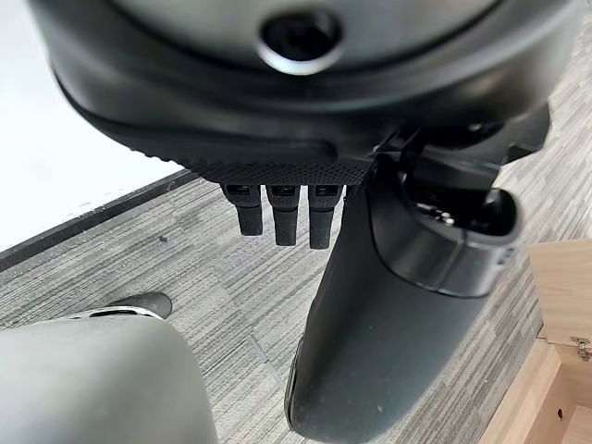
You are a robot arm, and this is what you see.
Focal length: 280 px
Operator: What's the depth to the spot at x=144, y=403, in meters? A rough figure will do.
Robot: Approximately 0.13 meters.
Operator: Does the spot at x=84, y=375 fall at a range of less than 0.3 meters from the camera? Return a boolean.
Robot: True
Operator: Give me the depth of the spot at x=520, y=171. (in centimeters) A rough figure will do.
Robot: It's roughly 114 centimeters from the lens.
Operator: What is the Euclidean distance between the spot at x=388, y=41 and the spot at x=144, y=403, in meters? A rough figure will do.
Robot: roughly 0.16 meters
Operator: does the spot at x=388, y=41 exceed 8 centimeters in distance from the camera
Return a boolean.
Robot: False
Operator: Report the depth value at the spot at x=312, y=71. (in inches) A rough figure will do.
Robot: Roughly 2 inches from the viewpoint.
